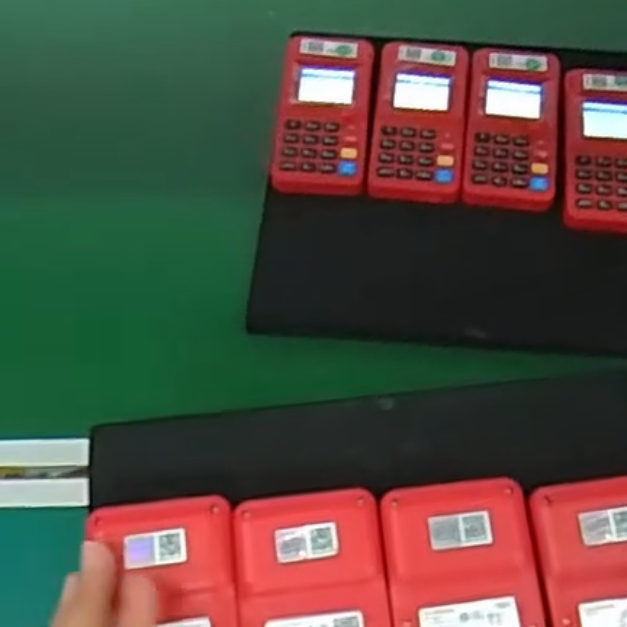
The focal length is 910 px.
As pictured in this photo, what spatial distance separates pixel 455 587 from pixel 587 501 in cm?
6.8

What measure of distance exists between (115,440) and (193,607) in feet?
0.290

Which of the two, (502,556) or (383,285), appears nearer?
(502,556)

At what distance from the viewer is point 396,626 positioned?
1.223ft

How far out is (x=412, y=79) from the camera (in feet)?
2.056

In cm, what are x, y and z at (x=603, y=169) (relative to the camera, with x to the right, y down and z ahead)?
(19.1, -9.5, 59.1)

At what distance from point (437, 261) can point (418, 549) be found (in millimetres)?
288

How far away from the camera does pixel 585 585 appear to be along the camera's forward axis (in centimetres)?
37.2

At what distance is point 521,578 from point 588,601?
0.028 meters

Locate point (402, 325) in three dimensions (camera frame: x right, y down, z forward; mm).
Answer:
(63, 9, 640)

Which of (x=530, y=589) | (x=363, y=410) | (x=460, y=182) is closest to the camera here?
(x=530, y=589)

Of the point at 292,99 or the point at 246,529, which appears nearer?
the point at 246,529

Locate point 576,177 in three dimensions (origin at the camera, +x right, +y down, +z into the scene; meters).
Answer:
(0.173, -0.089, 0.591)

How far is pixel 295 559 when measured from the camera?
379 mm

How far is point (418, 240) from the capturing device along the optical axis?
2.050 ft

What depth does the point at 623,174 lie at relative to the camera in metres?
0.587

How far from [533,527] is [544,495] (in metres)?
0.016

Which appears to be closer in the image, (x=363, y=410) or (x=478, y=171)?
(x=363, y=410)

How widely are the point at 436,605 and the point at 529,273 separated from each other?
312 millimetres

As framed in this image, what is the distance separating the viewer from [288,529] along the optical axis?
38.4 cm

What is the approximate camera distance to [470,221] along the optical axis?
0.623 m

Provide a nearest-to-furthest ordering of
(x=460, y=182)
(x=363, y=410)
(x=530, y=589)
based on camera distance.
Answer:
1. (x=530, y=589)
2. (x=363, y=410)
3. (x=460, y=182)

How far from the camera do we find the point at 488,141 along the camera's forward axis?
1.979 ft
